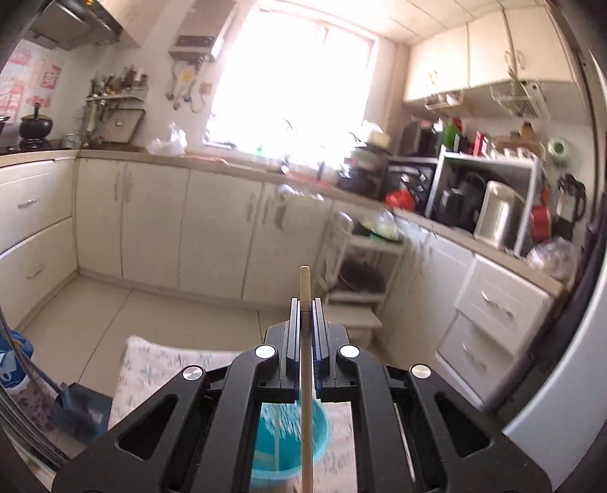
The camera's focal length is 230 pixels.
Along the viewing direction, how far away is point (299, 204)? 102.8 cm
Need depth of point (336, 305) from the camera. 113.0 cm
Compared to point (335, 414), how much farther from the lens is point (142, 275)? 73.3 cm
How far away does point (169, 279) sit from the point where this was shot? 113.7 cm
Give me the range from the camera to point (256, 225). 114.5 cm
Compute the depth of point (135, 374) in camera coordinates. 29.8 cm
